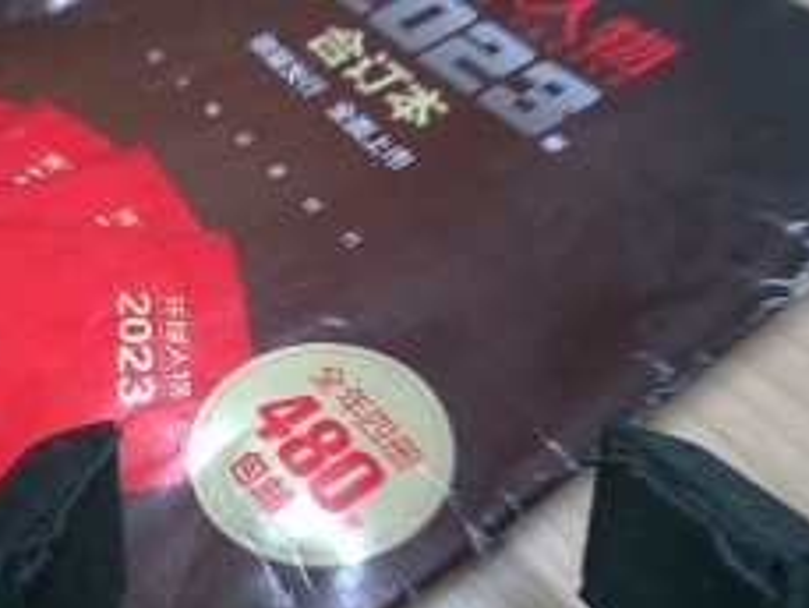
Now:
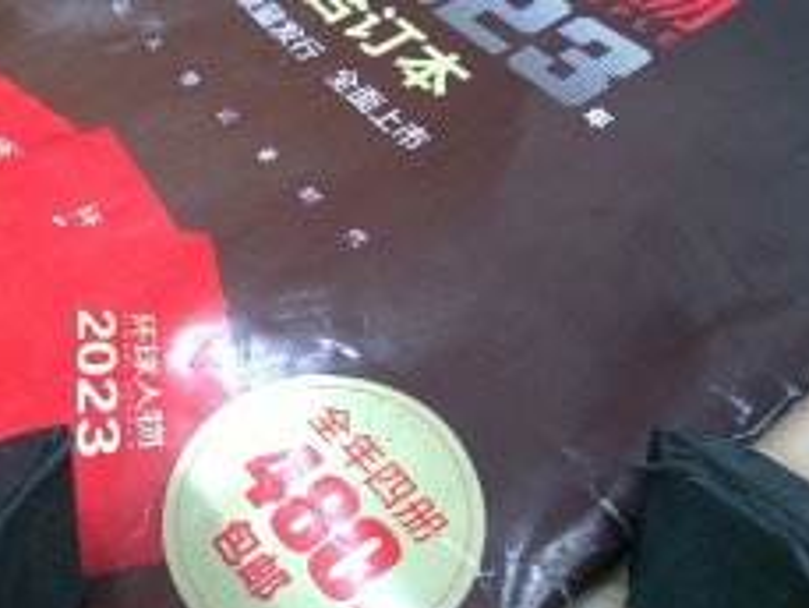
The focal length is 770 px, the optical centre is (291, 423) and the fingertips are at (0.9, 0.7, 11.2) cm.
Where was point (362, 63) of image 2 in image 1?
[358, 99]
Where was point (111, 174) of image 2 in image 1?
[146, 185]
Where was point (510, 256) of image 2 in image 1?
[478, 253]
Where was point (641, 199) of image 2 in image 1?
[587, 208]
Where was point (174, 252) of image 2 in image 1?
[199, 248]
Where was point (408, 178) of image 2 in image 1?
[394, 191]
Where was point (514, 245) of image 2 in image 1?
[481, 244]
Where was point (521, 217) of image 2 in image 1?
[488, 222]
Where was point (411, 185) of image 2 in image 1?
[397, 197]
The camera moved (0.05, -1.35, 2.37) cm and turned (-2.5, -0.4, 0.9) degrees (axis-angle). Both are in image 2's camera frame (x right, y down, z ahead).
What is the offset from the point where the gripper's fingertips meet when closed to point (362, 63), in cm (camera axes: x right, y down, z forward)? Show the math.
Match in image 1: (358, 99)
Lens distortion: small
Without the rotation = (358, 99) rotated by (2.5, 0.4, -0.9) degrees = (359, 57)
Disparity in y = 57 - 63 = -6 px, too small to triangulate
Estimated depth ~ 14.8 cm
Right of the camera = (x - centre x) * depth / focal length = (362 - 291) * 14.8 / 770 = 1.4 cm
Down from the camera = (y - centre y) * depth / focal length = (63 - 423) * 14.8 / 770 = -6.9 cm
From the fingertips = (right, down, depth) - fingertips = (1.4, -6.9, 14.8) - (0.9, 0.7, 11.2) = (0.5, -7.6, 3.6) cm
Between the fingers? no
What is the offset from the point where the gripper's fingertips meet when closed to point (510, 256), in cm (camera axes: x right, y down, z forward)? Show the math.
Match in image 1: (478, 253)
Lens distortion: small
Without the rotation = (478, 253) rotated by (2.5, 0.4, -0.9) degrees = (483, 214)
Disparity in y = 214 - 256 = -42 px
Pixels from centre = 214 - 423 = -209 px
Depth = (focal length * move down - pixels from centre * move ahead) / disparity = (770 * (-1.35) - (-209) * 2.37) / (-42) = (-1039.5 - (-495.33)) / (-42) = -544.17 / (-42) = 13.0 cm
Right of the camera = (x - centre x) * depth / focal length = (510 - 291) * 13.0 / 770 = 3.7 cm
Down from the camera = (y - centre y) * depth / focal length = (256 - 423) * 13.0 / 770 = -2.8 cm
From the fingertips = (right, down, depth) - fingertips = (3.7, -2.8, 13.0) - (0.9, 0.7, 11.2) = (2.8, -3.5, 1.8) cm
Between the fingers? no
